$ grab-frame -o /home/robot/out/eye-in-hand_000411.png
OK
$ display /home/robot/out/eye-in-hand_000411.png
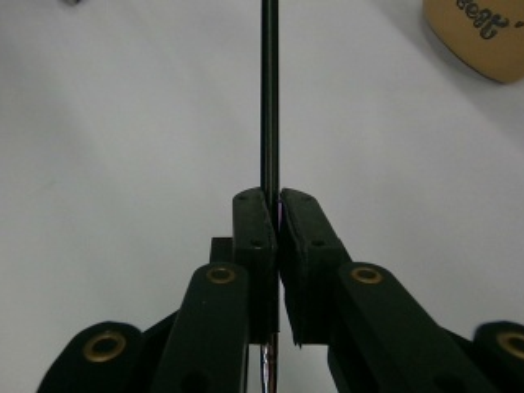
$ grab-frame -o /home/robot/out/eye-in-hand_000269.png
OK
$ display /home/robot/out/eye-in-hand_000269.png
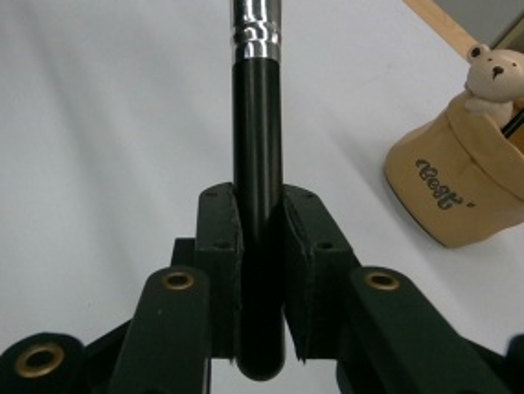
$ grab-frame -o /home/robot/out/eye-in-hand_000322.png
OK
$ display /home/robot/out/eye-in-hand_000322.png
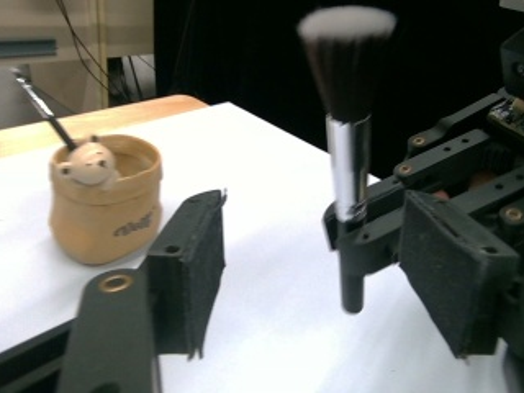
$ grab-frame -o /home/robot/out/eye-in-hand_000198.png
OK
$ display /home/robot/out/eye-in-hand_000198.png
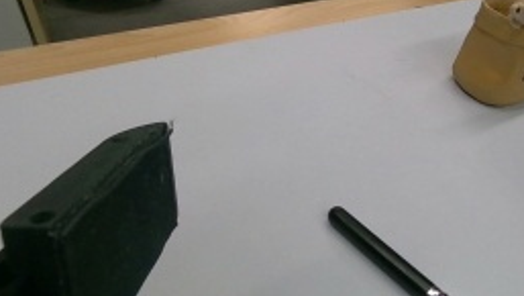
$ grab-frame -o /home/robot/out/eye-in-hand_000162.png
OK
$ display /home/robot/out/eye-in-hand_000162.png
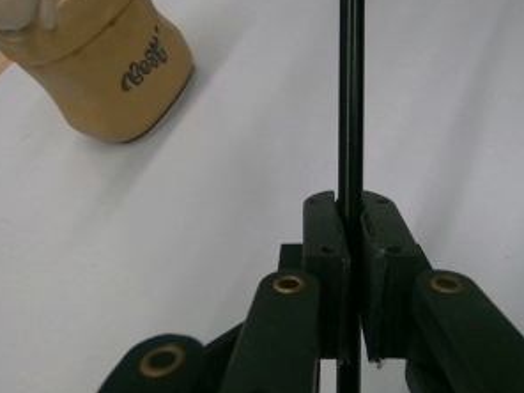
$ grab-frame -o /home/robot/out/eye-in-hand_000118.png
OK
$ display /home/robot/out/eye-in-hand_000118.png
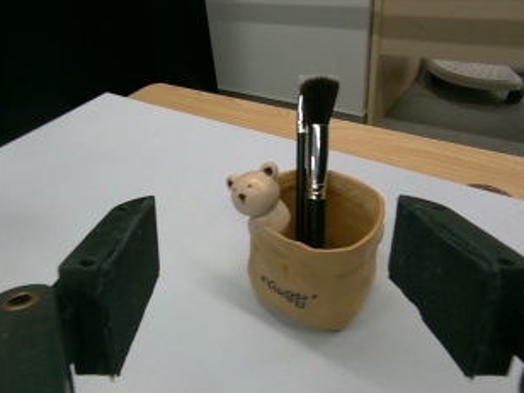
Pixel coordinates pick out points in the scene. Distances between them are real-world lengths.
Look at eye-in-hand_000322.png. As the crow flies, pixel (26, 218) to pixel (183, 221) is 0.287 m.
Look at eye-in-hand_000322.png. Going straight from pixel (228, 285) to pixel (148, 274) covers 0.225 m.
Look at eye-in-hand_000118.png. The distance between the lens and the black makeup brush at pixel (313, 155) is 0.229 m.
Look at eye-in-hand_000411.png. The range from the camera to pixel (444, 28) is 0.200 m.
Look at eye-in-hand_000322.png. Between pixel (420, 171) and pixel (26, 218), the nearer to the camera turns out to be pixel (420, 171).
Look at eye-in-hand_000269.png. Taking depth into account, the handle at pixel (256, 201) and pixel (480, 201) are 0.184 m apart.
